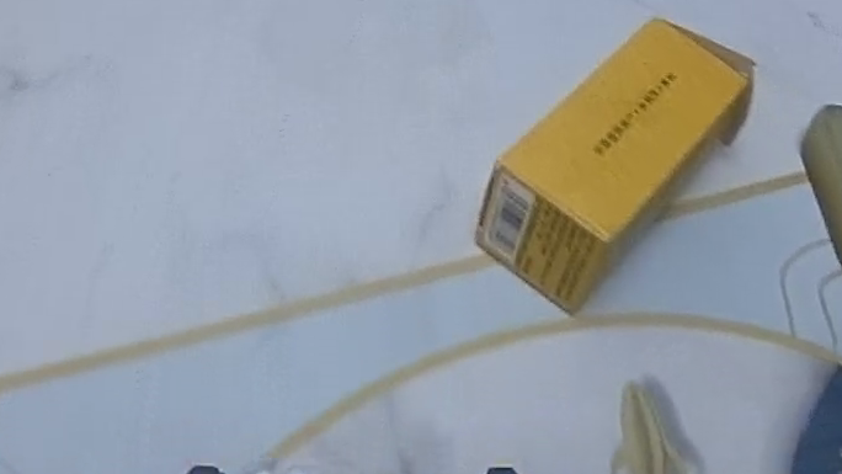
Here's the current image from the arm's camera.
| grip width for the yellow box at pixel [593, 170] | 3.1 centimeters |
